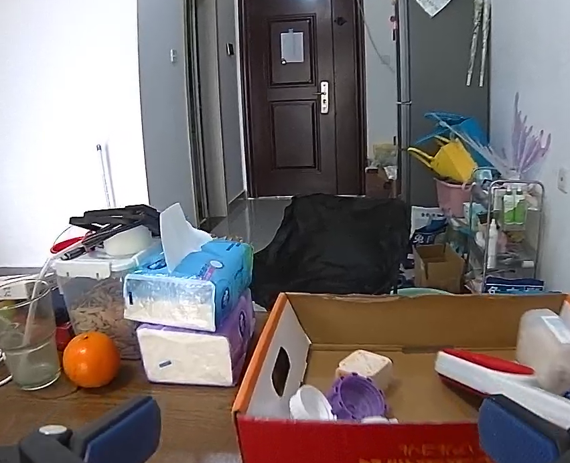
<question>Find a round orange and give the pixel.</question>
<answer>(91, 360)</answer>
<question>The point at (352, 201) is how far from the camera? A rough figure will do. Say it as you would aloud.</question>
<answer>one hundred seventy-seven centimetres</answer>
